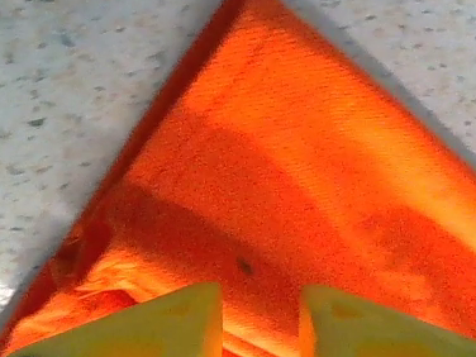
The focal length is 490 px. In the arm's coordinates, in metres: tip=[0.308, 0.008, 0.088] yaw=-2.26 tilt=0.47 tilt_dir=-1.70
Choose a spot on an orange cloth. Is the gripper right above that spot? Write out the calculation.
Orange cloth: at (274, 175)
Going straight down, the gripper lands at: (172, 189)
Error right in the picture: about 0.036 m
Error up in the picture: about 0.000 m
Picture right, in the arm's axes = (cos(yaw), sin(yaw)) = (cos(-2.26), sin(-2.26)) = (-0.636, -0.772)
Picture up, in the arm's axes = (-sin(yaw), cos(yaw)) = (0.772, -0.636)
Move = error right * picture right + error up * picture up = 0.036 * (-0.636, -0.772) + 0.000 * (0.772, -0.636) = (-0.023, -0.028) m
Goal = tip + move = (0.308, 0.008) + (-0.023, -0.028) = (0.285, -0.020) m
Distance to move = sqrt((-0.023)^2 + (-0.028)^2) = 0.036 m
Lined up (within 0.02 m)? 0.036 >= 0.02, so no
